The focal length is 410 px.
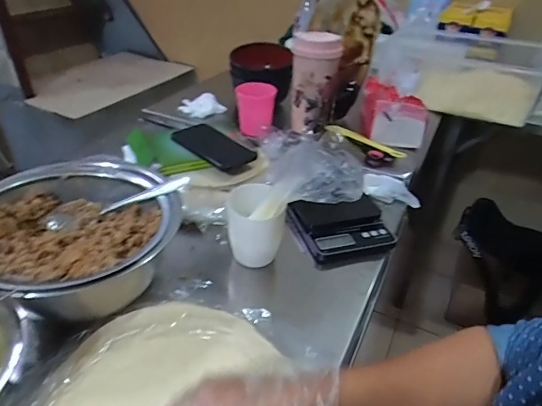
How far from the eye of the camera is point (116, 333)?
0.439 m

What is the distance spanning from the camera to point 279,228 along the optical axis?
1.660ft

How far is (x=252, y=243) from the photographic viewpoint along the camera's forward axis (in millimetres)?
523

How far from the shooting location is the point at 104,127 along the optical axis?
4.920ft

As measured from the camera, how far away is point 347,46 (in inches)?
32.59

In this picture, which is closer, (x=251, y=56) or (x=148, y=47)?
(x=251, y=56)

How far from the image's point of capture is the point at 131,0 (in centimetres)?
199.0

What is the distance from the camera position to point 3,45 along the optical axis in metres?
1.435

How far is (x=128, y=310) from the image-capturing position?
0.466 meters

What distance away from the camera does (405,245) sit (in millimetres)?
1513

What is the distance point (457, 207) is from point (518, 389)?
1.277 metres

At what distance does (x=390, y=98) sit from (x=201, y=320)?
522 millimetres

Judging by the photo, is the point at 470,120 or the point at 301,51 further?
the point at 470,120

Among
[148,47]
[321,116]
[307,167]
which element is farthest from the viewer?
[148,47]

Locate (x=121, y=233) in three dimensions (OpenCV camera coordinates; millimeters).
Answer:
(-164, 34, 446)

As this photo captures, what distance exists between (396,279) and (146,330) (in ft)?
4.163

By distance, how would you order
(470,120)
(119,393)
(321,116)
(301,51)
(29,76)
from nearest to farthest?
(119,393), (301,51), (321,116), (470,120), (29,76)

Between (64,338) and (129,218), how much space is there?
14.9 centimetres

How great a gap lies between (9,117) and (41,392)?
5.125 ft

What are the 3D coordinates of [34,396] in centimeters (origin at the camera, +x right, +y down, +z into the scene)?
(-21.7, 17.8, 37.4)

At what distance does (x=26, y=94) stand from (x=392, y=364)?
1.670 m

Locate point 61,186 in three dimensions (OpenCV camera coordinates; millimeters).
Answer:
(-268, -22, 523)

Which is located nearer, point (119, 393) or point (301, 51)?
point (119, 393)
